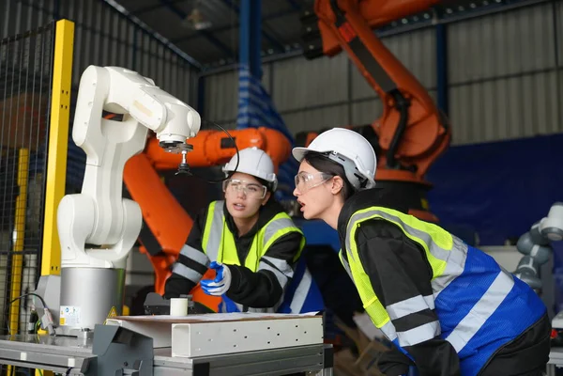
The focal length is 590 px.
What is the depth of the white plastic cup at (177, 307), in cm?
195.0
